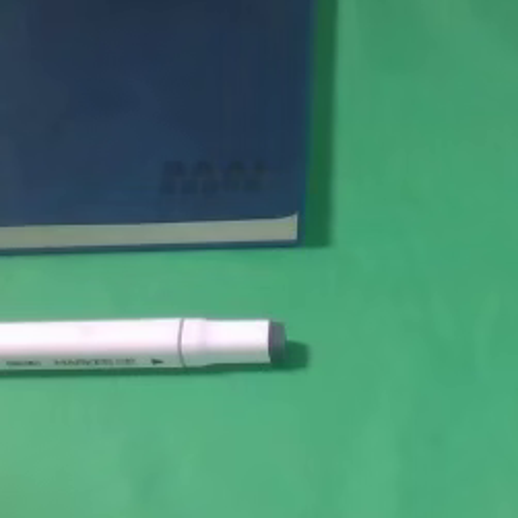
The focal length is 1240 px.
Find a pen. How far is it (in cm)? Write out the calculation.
Pixel: (75, 345)
Endpoints: (74, 321), (75, 371)
Apparent size = sqrt((75 - 74)**2 + (371 - 321)**2) = 50 px
Physical size ~ 1.8 cm
Distance from the camera = focal length * physical size / apparent size = 1240 * 1.8 / 50 = 44.6 cm
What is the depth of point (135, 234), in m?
0.492
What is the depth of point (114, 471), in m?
0.428
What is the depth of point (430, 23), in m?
0.584
